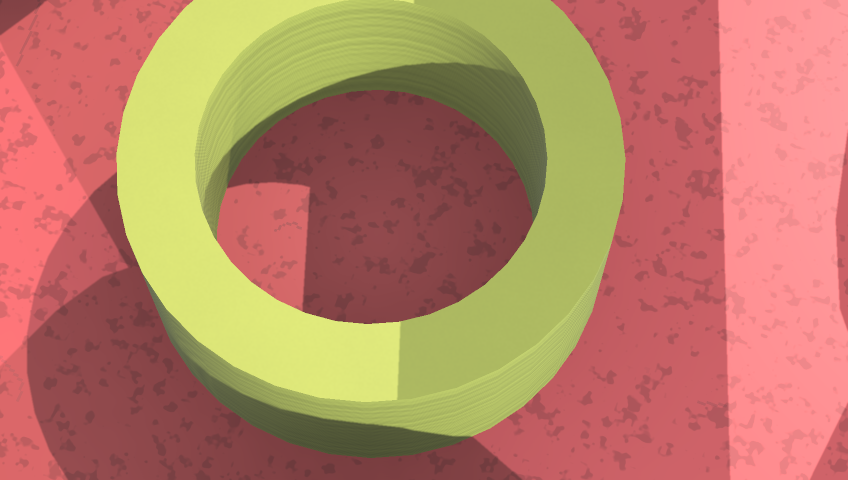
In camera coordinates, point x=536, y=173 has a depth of 432 mm.
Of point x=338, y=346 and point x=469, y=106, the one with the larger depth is point x=469, y=106.
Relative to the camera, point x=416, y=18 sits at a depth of 424 mm.
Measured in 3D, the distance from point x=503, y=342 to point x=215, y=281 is 62 mm.
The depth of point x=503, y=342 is 390 mm.
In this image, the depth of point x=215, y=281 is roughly 395 mm.
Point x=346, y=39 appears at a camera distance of 436 mm.
